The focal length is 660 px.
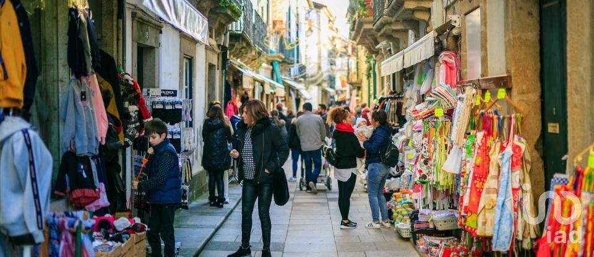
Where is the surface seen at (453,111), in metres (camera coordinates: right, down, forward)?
(1.91, -0.21, 8.03)

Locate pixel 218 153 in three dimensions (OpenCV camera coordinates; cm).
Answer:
(-139, 44, 1160)

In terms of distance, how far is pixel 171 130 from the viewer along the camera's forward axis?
9305 mm

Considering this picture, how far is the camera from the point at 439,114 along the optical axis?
8.17 m

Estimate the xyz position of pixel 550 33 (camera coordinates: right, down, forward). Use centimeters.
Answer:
(232, -87, 604)

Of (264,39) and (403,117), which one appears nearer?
(403,117)

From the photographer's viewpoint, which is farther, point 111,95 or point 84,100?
point 111,95

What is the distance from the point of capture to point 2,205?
416 centimetres

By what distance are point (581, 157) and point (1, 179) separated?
4.04 metres

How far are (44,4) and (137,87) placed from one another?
98.6 inches

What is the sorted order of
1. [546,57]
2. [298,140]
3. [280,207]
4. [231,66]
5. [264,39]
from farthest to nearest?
[264,39], [231,66], [298,140], [280,207], [546,57]

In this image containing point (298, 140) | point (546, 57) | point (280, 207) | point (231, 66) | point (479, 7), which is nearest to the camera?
point (546, 57)

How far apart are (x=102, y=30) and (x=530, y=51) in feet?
16.8

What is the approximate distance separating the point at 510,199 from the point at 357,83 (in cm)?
3299

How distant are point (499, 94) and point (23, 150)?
14.0 ft

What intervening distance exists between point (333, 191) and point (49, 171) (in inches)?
427

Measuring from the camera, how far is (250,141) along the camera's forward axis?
7.83 meters

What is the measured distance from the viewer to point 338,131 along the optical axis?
10.1 metres

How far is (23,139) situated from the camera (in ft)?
14.1

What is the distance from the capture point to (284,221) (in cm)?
1098

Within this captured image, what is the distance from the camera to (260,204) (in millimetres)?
7824

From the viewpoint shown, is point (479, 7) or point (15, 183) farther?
point (479, 7)

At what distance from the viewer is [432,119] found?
8.59 meters
